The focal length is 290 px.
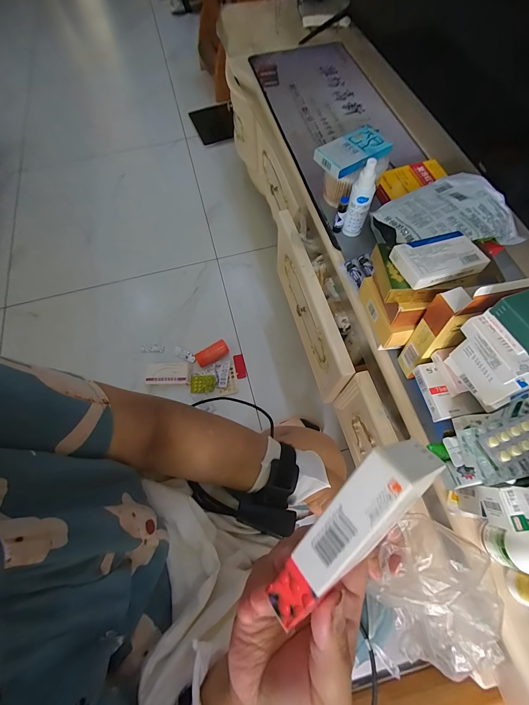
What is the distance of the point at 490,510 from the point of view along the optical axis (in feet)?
1.093

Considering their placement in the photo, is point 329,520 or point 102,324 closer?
point 329,520

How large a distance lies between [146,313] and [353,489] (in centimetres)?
111.6

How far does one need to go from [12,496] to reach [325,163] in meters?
0.628

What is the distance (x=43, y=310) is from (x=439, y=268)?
1.270m

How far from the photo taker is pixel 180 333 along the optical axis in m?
1.088

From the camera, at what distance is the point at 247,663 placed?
0.194 meters

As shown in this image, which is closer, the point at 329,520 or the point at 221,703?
the point at 329,520

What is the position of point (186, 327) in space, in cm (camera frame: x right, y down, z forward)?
(-28.9, -9.4, 109.1)

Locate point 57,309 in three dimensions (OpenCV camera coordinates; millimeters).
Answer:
(-775, -161, 1106)

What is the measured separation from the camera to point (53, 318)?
1094 mm

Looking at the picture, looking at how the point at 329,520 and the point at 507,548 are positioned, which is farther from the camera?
the point at 507,548

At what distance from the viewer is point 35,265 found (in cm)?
131.5

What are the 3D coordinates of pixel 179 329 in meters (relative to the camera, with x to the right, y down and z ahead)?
(-0.314, -0.086, 1.092)

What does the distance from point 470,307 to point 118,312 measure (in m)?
1.120

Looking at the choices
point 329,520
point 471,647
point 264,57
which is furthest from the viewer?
point 264,57

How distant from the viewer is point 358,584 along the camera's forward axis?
199mm

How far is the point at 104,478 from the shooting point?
0.848 feet

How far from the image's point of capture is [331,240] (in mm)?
599

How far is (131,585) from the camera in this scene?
263mm

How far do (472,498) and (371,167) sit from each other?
49.7 cm

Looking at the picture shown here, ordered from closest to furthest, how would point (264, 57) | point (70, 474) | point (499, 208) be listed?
1. point (70, 474)
2. point (499, 208)
3. point (264, 57)

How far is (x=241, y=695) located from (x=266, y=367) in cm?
100.8
